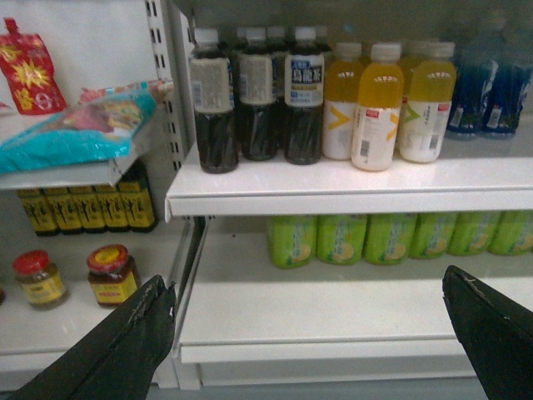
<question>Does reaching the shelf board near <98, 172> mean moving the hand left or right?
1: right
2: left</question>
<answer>2</answer>
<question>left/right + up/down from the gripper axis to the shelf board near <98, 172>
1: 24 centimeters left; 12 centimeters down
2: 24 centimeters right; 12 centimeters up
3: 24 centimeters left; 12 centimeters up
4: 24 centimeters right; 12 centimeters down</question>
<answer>1</answer>
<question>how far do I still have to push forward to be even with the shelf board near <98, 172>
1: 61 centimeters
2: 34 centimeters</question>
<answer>2</answer>
